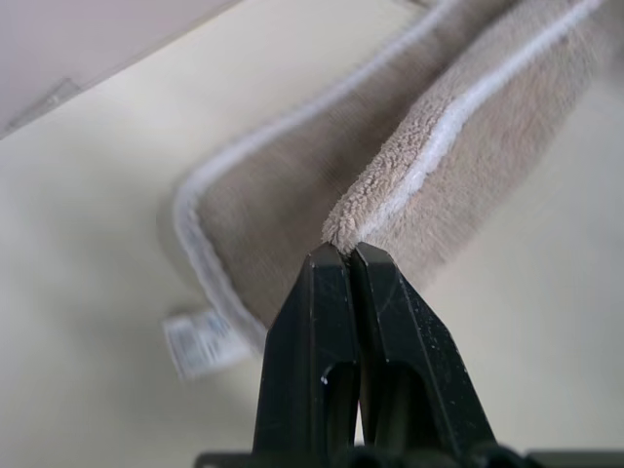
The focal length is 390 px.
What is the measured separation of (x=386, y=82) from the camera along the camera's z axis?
0.758 feet

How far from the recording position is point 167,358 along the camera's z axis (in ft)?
0.524

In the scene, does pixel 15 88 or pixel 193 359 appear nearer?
pixel 193 359

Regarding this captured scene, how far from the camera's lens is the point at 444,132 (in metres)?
0.109

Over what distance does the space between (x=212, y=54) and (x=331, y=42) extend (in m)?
0.074

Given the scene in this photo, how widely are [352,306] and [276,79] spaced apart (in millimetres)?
187

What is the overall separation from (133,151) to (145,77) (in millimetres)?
49

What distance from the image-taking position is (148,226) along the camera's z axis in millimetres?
180

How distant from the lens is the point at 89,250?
17.3 centimetres

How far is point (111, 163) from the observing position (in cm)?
19.0

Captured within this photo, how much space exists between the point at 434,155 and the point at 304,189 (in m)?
0.096

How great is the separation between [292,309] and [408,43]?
9.09 inches

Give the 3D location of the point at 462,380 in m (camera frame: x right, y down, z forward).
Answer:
(0.024, 0.023, 0.060)

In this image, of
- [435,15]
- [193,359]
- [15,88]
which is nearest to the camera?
[193,359]

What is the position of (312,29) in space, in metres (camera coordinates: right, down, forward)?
(0.001, -0.130, 0.242)

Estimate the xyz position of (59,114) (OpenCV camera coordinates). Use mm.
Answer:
(-129, -63, 197)

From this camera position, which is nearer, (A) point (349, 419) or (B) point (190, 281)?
(A) point (349, 419)

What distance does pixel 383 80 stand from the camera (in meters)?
0.232

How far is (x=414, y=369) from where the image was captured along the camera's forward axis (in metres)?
0.060

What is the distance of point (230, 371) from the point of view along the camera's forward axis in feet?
0.529

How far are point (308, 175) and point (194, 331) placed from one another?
9.4 centimetres

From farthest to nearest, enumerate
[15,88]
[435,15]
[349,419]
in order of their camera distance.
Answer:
[435,15] > [15,88] > [349,419]

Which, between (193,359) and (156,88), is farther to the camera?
(156,88)
